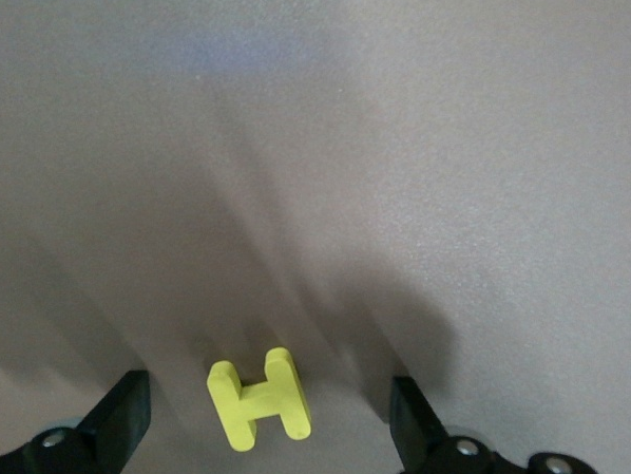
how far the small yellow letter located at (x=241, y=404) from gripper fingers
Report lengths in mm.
29 mm.

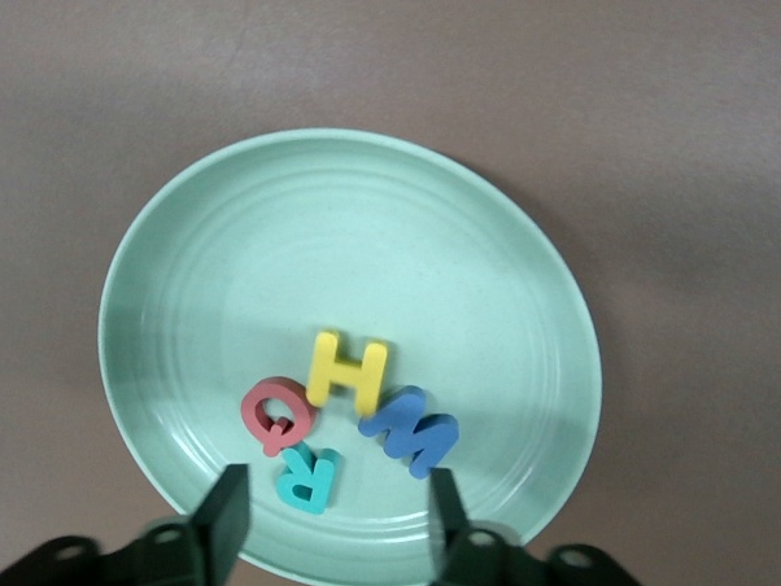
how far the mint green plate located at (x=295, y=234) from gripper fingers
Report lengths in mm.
105 mm.

